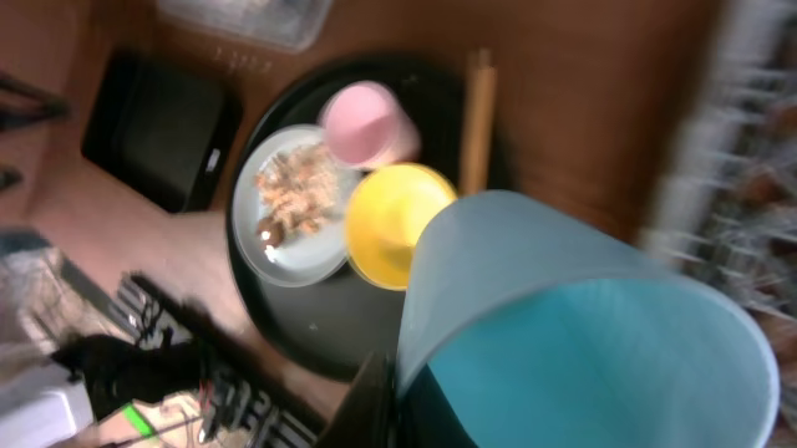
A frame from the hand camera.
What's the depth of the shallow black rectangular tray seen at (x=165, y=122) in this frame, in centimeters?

61.2cm

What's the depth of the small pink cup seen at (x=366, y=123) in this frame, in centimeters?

38.1cm

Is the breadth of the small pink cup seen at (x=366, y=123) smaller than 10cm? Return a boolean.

true

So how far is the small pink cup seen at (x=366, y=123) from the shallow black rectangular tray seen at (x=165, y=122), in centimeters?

40.2cm

